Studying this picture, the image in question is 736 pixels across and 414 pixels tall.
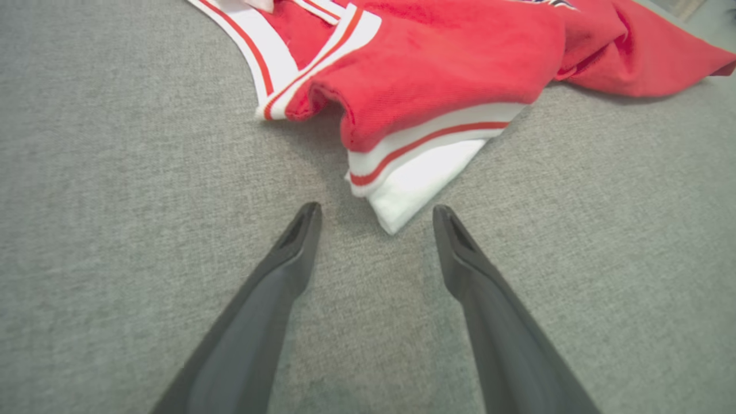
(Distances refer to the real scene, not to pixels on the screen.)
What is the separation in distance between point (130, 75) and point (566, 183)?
0.213m

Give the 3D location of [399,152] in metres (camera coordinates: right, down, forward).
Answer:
(0.011, -0.016, 0.095)

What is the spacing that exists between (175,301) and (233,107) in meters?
0.082

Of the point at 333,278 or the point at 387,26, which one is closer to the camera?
the point at 333,278

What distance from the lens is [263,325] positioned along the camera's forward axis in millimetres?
65

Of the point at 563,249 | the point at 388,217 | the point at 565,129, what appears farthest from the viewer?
the point at 565,129

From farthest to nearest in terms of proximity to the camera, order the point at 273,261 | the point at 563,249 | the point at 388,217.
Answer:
the point at 563,249 > the point at 388,217 > the point at 273,261

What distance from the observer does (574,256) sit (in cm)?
11.8

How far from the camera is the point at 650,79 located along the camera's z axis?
0.589 ft

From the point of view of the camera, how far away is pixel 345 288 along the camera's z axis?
95 millimetres

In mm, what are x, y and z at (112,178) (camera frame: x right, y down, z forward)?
(-93, -7, 99)

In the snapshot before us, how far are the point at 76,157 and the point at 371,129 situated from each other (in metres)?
0.113

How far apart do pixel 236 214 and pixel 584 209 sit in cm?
15.3

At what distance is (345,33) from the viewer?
122 millimetres

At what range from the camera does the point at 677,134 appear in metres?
0.178

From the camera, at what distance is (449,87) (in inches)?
3.64

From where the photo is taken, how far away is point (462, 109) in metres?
0.100

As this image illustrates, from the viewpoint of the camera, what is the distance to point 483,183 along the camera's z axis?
12.5 centimetres

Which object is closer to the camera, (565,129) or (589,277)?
(589,277)

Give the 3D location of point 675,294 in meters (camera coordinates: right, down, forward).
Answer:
(0.145, 0.045, 0.123)

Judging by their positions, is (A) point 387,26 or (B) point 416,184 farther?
(A) point 387,26

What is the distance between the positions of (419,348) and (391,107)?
78 millimetres

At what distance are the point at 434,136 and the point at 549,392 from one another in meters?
0.079
